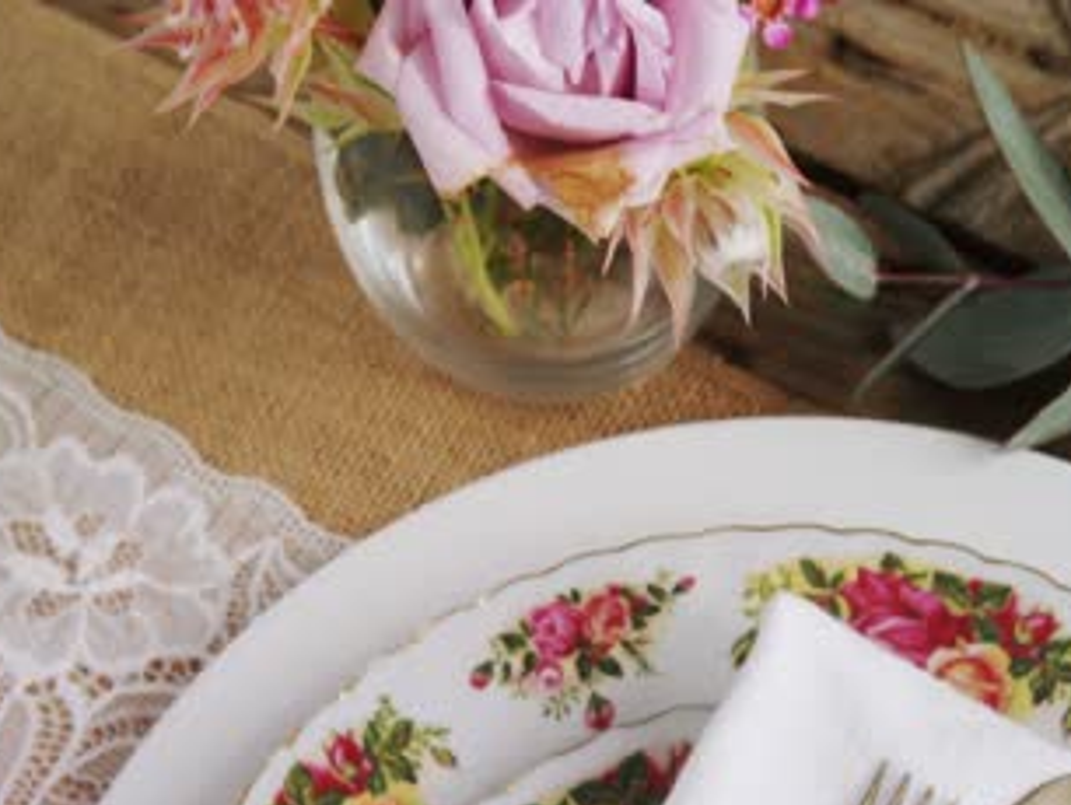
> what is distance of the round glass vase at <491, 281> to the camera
Roughly 74.8 centimetres.
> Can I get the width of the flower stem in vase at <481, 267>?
0.5 centimetres or so.
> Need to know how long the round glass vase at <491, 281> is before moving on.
Approximately 10.2 centimetres.
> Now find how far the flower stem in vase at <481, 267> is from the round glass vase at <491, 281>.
Straight line: 2.5 centimetres.
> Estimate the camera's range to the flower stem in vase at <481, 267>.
72.3 centimetres, roughly.
